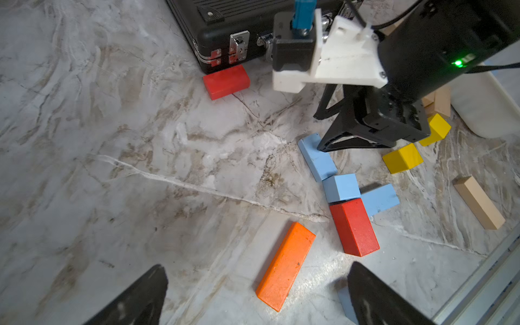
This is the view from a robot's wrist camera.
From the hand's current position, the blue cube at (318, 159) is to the right.
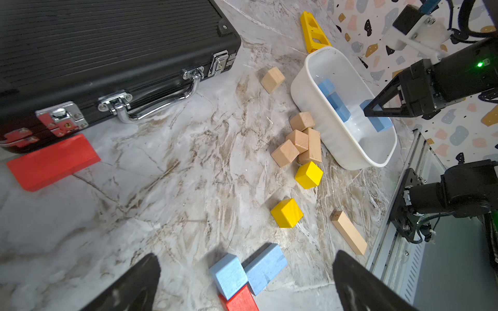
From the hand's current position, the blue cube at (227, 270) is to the left.
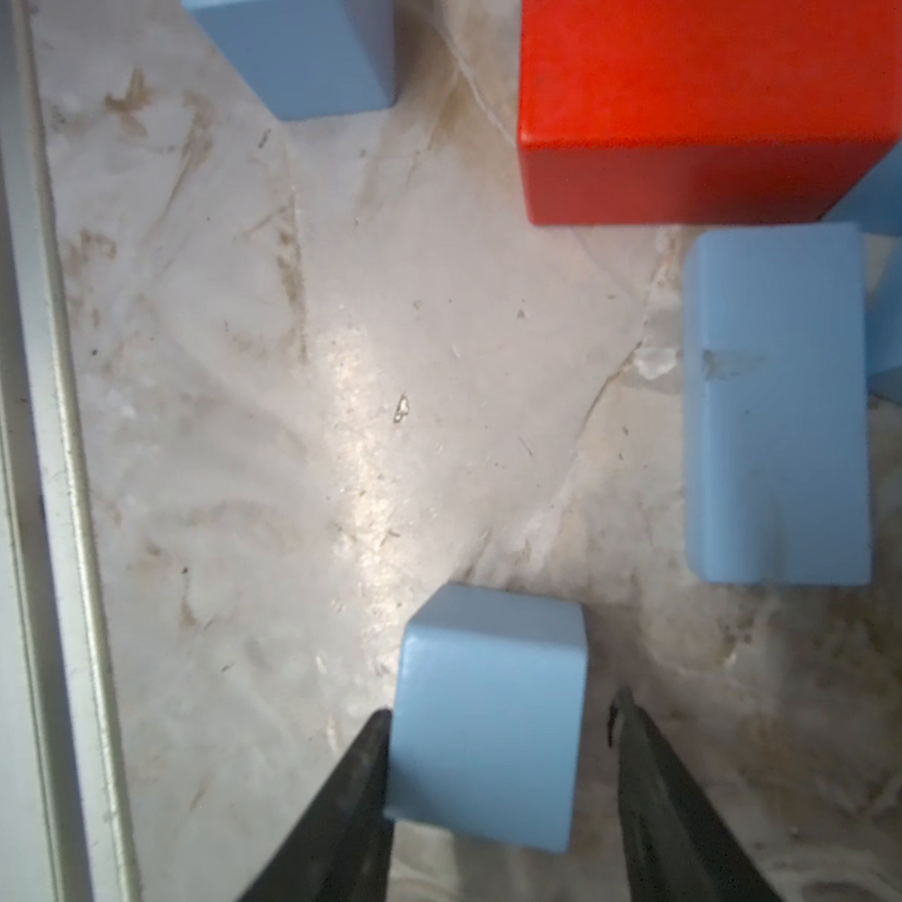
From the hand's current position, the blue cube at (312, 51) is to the left.
